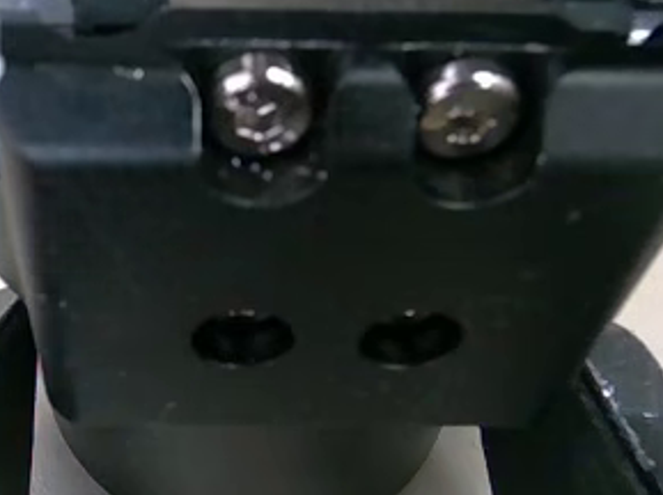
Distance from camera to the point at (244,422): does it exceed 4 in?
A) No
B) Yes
A

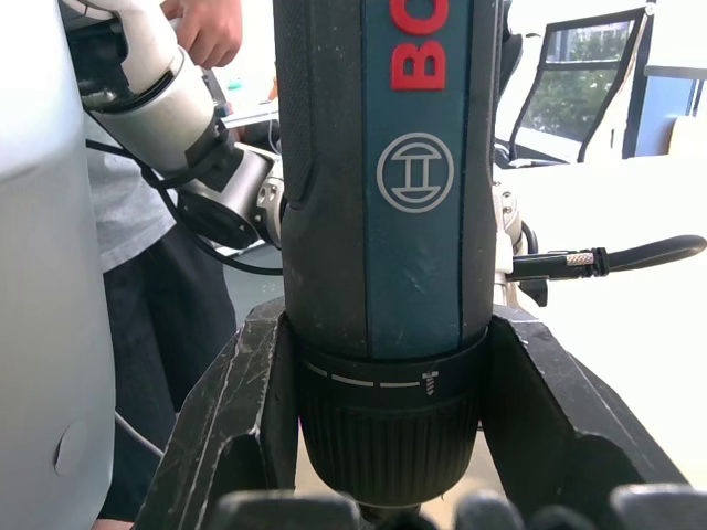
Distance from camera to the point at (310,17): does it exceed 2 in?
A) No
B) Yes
B

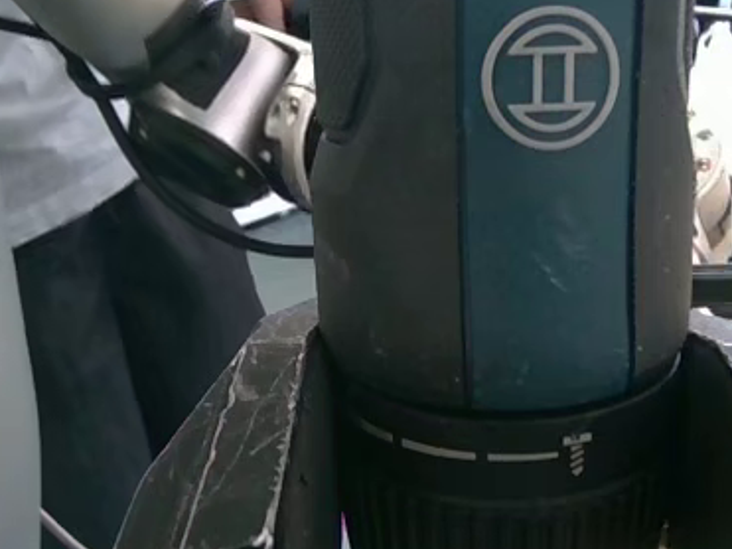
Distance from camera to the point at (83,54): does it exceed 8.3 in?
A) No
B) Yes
B

